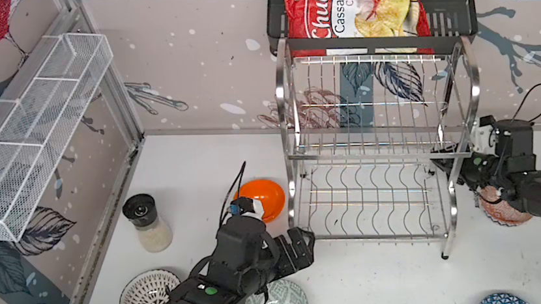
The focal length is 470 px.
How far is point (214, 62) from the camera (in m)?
1.141
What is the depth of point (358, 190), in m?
1.052
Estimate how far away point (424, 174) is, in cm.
109.4
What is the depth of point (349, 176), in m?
1.080
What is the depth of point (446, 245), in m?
0.976
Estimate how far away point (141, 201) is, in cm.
95.2
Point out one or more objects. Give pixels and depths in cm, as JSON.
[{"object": "salt grinder with black cap", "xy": [141, 209], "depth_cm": 94.8}]
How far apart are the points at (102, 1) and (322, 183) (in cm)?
61.5
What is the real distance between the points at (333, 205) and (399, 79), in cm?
38.7
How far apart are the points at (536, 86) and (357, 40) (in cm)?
33.6
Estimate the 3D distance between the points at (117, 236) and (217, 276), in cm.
50.6
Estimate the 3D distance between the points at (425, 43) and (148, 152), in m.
0.764
